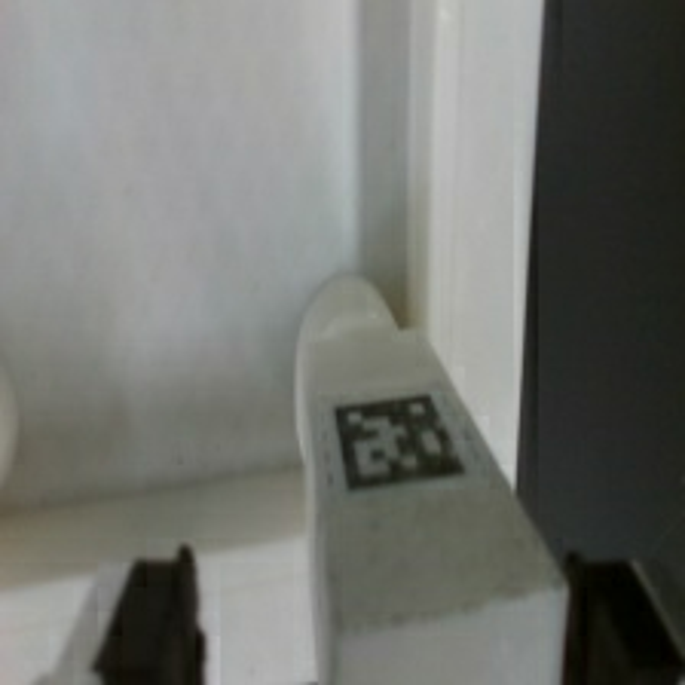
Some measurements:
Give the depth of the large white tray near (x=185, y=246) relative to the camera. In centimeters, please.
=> 14 cm
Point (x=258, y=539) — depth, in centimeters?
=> 13 cm
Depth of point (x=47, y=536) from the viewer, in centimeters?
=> 14 cm
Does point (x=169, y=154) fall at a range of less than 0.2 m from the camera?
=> yes
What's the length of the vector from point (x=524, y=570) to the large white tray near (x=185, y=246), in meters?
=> 0.11 m
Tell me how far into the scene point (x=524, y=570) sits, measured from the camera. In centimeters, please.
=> 7 cm
